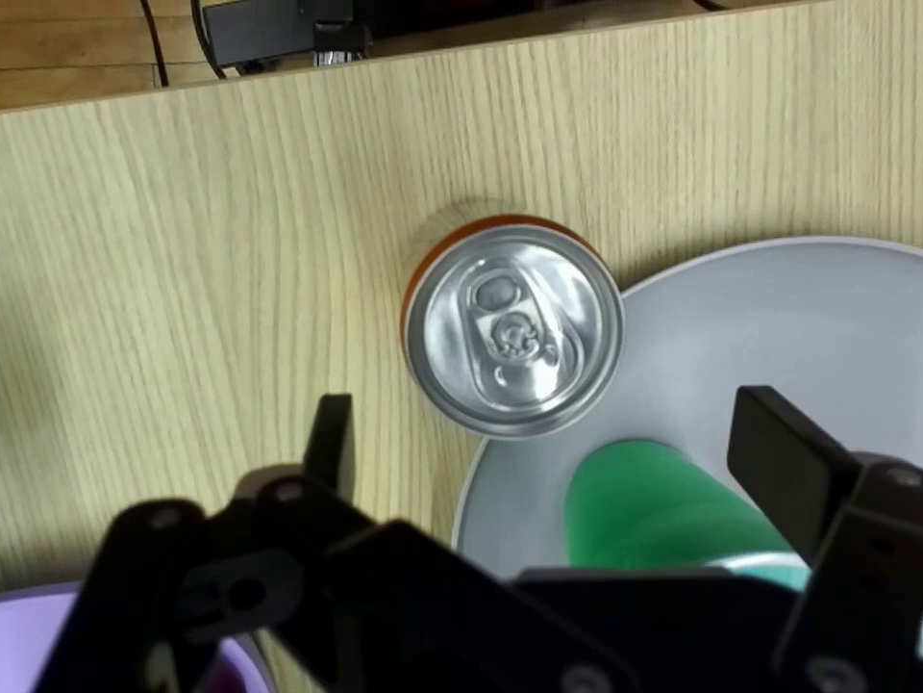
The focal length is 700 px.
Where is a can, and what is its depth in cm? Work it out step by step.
Pixel: (513, 301)
Endpoints: (511, 214), (511, 438)
Size in the image = 438 - 214 = 224 px
True size: about 5.6 cm
Distance from the camera = focal length * true size / size in the image = 700 * 5.6 / 224 = 17.5 cm
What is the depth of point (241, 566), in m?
0.10
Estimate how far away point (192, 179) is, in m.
0.27
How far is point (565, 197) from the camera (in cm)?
26.5
